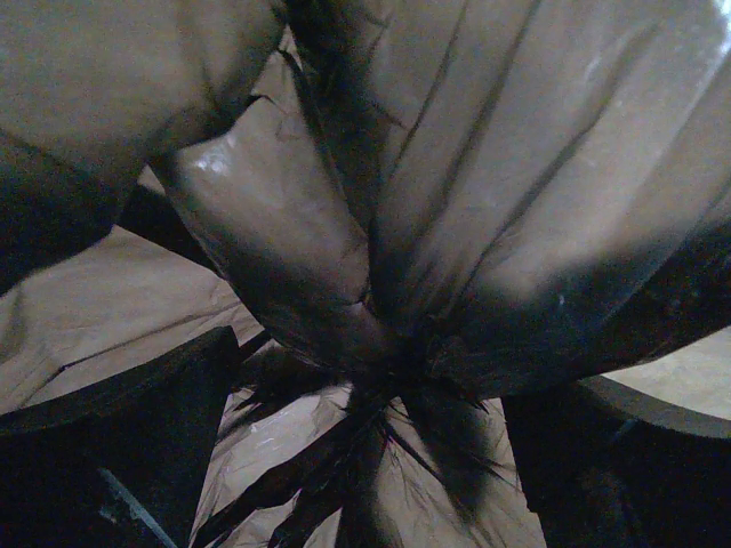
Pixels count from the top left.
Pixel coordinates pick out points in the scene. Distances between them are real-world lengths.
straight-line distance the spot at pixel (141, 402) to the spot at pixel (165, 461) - 2 cm
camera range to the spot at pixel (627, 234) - 7 cm
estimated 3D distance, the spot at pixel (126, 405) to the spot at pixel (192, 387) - 3 cm
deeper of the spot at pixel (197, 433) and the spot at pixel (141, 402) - the spot at pixel (197, 433)
